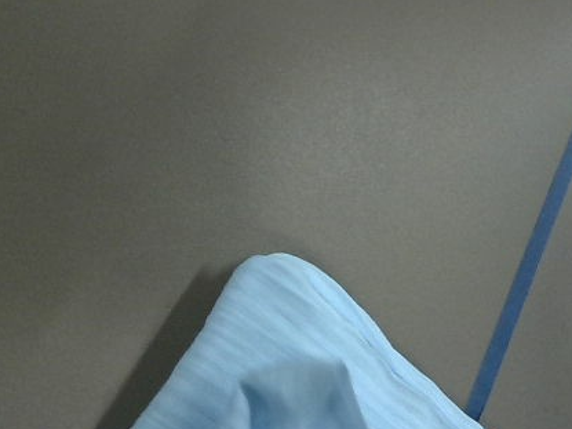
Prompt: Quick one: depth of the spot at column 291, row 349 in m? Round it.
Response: 0.21 m

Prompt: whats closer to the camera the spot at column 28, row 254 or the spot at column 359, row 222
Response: The spot at column 28, row 254

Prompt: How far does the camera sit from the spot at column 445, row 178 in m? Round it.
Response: 0.25 m

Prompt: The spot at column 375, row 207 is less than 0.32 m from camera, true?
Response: Yep

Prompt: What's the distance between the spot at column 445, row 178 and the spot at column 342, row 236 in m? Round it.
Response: 0.05 m

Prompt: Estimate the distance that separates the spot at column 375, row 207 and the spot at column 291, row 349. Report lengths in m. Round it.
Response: 0.06 m

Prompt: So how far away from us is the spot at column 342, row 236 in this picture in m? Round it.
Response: 0.23 m

